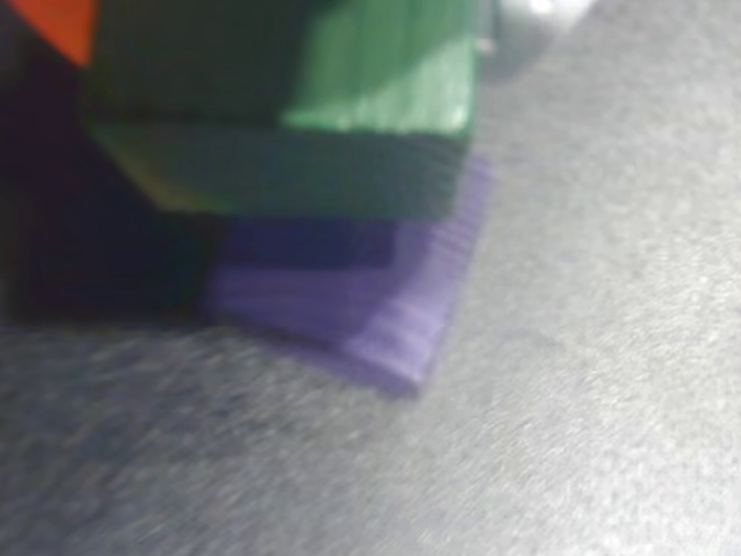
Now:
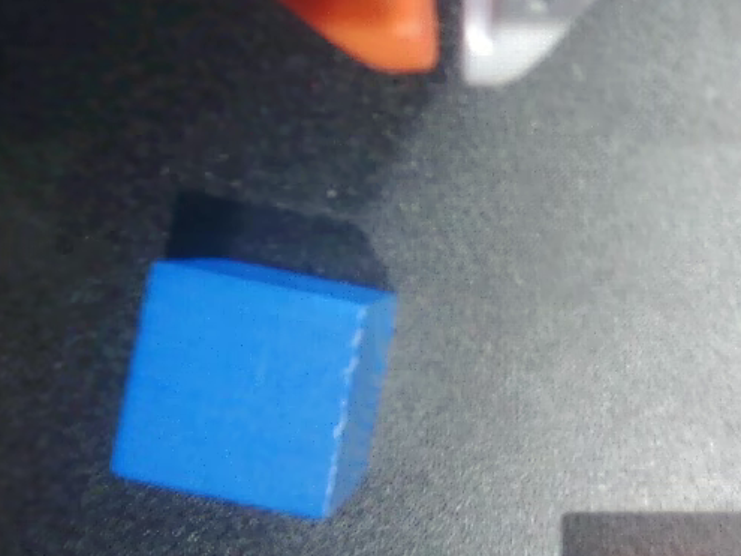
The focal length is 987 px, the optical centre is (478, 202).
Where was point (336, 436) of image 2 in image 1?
moved
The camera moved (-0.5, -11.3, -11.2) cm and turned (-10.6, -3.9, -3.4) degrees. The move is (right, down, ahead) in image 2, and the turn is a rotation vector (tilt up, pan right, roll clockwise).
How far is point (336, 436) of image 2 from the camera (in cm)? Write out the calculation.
Same point in image 1: it moved, so can't triangulate
Estimated depth: about 8.2 cm
